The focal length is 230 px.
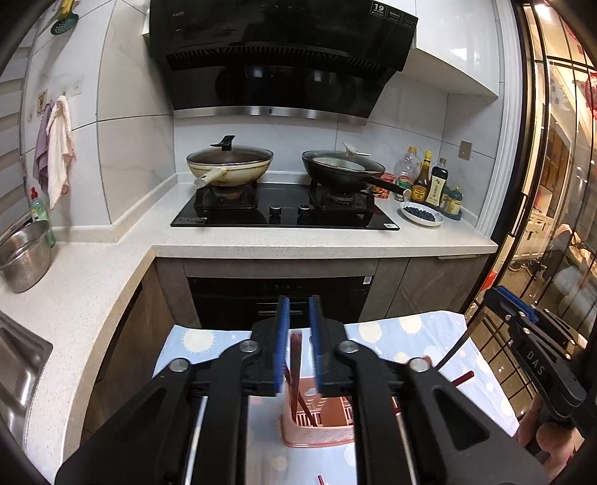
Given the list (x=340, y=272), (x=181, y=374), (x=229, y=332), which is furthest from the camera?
(x=340, y=272)

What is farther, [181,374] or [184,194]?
[184,194]

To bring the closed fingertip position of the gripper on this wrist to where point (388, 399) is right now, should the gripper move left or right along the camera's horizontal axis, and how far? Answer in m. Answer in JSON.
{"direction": "right", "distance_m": 0.026}

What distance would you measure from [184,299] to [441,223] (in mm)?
1044

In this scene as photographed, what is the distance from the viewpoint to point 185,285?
0.636 metres

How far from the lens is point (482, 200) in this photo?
0.818m

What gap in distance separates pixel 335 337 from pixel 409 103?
1293 millimetres

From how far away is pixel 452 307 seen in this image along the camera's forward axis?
0.930m

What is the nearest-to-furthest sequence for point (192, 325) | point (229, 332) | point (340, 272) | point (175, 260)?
point (229, 332) < point (175, 260) < point (340, 272) < point (192, 325)

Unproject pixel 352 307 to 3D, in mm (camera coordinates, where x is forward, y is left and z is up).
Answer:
(785, -189, -232)

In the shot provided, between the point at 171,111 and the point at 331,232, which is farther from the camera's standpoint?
the point at 171,111

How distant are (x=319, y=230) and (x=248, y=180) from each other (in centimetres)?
29.0

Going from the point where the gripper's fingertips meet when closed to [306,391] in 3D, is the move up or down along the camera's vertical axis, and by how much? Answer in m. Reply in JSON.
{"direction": "down", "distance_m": 0.136}

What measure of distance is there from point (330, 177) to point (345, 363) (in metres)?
0.745

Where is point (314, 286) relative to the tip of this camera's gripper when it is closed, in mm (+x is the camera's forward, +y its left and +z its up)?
(574, -48, -102)

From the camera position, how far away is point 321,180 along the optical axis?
0.799 m

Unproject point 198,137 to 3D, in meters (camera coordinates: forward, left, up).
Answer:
(0.925, 0.470, 0.492)

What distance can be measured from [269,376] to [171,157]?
3.704 ft

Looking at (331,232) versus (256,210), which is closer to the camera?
(331,232)

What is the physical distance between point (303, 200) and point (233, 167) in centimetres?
32.1

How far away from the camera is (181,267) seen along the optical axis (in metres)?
0.600

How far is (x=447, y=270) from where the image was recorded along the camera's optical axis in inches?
30.10

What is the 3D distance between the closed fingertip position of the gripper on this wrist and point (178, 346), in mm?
357

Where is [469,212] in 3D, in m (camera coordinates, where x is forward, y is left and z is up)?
(0.910, -0.848, 0.148)

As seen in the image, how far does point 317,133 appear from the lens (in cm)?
99.6

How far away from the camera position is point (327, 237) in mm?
653

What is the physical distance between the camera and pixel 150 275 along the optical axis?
54.2 centimetres
